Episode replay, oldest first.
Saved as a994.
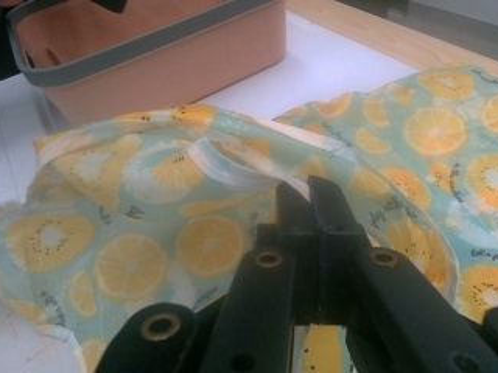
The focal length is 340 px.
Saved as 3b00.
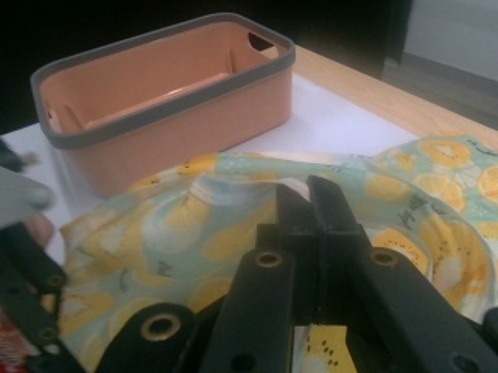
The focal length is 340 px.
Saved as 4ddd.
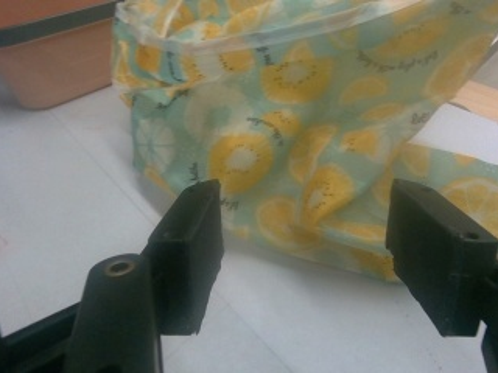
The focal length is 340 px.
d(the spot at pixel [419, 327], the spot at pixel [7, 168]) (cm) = 35.9
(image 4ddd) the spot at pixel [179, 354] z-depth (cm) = 19.5
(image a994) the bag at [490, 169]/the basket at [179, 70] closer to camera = bag
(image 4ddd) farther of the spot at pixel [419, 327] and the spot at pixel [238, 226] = spot at pixel [238, 226]
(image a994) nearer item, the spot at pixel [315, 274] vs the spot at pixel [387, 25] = spot at pixel [315, 274]
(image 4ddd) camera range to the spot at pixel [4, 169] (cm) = 32.1
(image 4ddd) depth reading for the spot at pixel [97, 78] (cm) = 39.8
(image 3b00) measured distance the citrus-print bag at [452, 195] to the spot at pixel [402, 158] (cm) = 5.6
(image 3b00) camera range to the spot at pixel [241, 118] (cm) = 37.4
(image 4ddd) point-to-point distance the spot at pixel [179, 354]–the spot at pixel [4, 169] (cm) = 24.7
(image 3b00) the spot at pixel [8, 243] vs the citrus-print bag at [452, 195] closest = spot at pixel [8, 243]
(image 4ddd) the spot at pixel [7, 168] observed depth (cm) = 32.2
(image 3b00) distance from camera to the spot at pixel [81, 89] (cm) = 45.4
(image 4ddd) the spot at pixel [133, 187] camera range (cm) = 29.2
